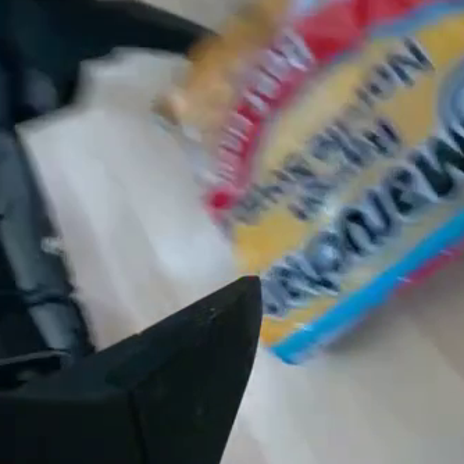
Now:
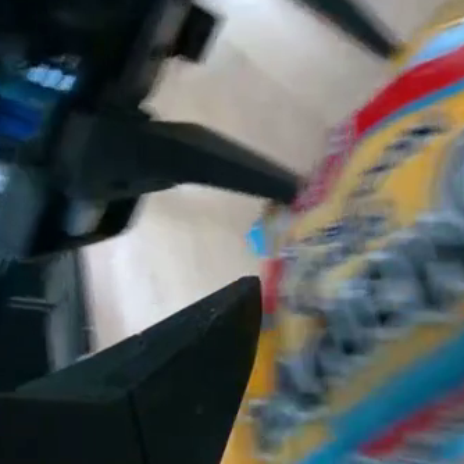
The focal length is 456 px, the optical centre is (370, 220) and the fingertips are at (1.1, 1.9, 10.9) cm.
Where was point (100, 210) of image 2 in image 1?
[50, 82]
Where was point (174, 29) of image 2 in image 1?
out of view
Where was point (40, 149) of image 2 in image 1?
out of view
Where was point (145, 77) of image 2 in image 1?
out of view
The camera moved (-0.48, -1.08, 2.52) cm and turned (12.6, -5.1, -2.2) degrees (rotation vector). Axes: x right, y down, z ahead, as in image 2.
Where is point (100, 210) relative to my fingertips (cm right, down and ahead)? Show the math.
Same point in image 1: (50, 82)
Lens distortion: small, but the shift is too small to rely on once the turn is undone
Depth by eye ≈ 17.5 cm
Right of the camera = (x - centre x) · depth / focal length = (100 - 370) · 17.5 / 456 = -10.4 cm
Down from the camera = (y - centre y) · depth / focal length = (210 - 220) · 17.5 / 456 = -0.4 cm
Offset = (right, down, depth) - fingertips = (-10.4, -0.4, 17.5) - (1.1, 1.9, 10.9) = (-11.5, -2.3, 6.6) cm
Between the fingers? no
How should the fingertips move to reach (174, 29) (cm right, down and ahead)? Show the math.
Same point in image 1: out of view, so can't triangulate
Depth by eye ≈ 15.4 cm
Right of the camera = (x - centre x) · depth / focal length = (174 - 370) · 15.4 / 456 = -6.6 cm
Down from the camera = (y - centre y) · depth / focal length = (29 - 220) · 15.4 / 456 = -6.5 cm
Offset = (right, down, depth) - fingertips = (-6.6, -6.5, 15.4) - (1.1, 1.9, 10.9) = (-7.7, -8.4, 4.5) cm
Between the fingers? no
